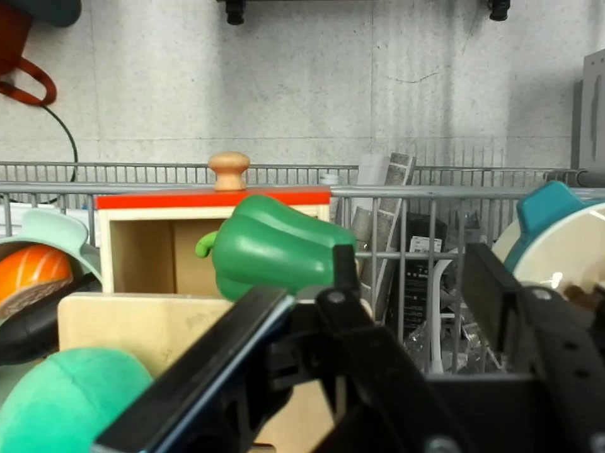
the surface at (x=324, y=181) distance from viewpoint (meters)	0.854
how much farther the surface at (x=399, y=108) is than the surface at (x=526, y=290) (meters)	0.854
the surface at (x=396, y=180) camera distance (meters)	0.830
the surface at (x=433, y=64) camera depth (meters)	0.961
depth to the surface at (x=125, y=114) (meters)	1.028
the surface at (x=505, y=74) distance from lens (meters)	0.950
